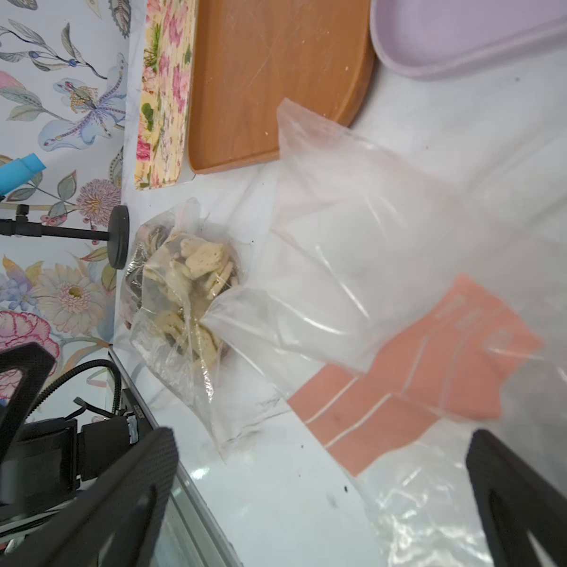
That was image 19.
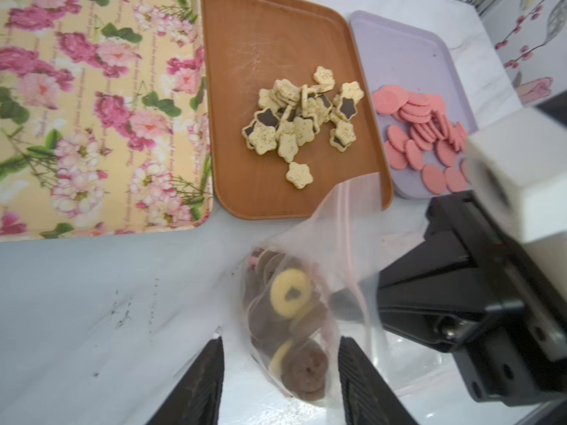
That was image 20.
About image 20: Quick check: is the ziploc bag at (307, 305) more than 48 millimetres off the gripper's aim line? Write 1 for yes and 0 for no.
0
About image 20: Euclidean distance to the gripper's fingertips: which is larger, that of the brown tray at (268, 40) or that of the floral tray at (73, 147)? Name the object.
the brown tray
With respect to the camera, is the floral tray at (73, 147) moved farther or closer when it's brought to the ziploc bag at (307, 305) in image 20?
closer
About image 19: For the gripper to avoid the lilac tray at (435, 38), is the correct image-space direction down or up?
down
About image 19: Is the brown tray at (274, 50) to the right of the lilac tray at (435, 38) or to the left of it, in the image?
left
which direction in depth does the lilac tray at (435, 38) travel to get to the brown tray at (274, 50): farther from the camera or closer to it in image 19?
farther
